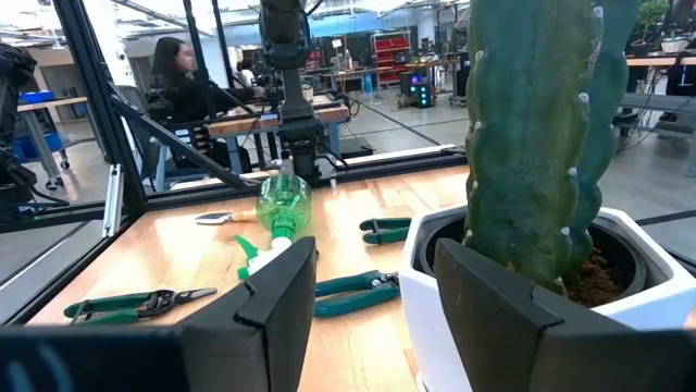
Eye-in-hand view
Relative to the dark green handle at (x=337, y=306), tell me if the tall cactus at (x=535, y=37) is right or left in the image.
right

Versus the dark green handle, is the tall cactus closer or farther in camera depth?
closer

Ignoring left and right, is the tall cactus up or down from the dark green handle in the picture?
up

